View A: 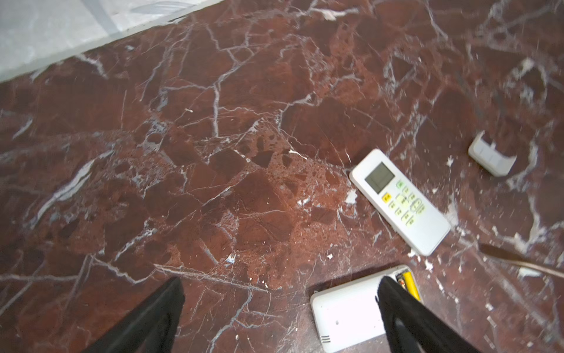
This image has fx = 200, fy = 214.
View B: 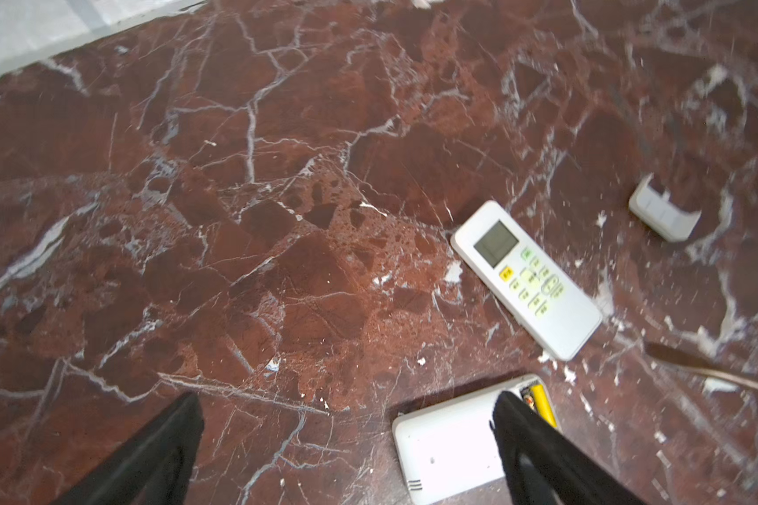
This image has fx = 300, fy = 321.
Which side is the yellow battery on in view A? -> right
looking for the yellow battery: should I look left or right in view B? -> right
